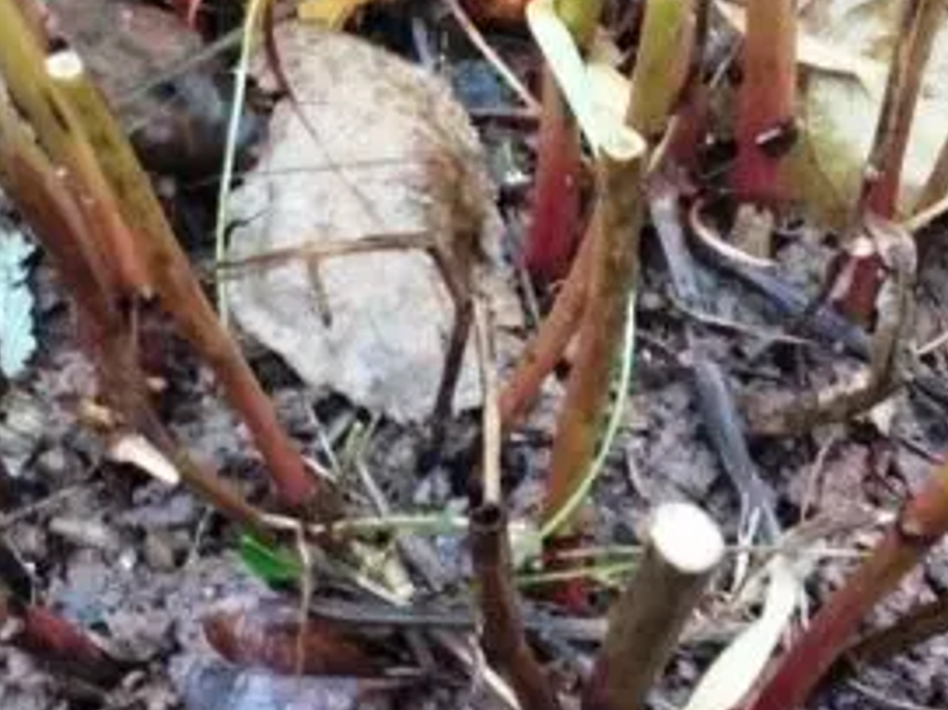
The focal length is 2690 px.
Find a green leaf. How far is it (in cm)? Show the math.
Location: (8, 302)
Edge pixels: (8, 232), (12, 375)
Span in pixels = √((12 - 8)² + (375 - 232)²) = 143 px
Physical span ≈ 2.8 cm
Depth = focal length × physical span / span in pixels = 2690 × 2.8 / 143 = 52.7 cm
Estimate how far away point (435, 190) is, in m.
0.515
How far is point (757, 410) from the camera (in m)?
0.500
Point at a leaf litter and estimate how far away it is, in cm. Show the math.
Location: (365, 225)
Edge pixels: (341, 33), (386, 414)
Span in pixels = √((386 - 341)² + (414 - 33)²) = 384 px
Physical span ≈ 7.3 cm
Depth = focal length × physical span / span in pixels = 2690 × 7.3 / 384 = 51.1 cm
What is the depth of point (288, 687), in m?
0.472
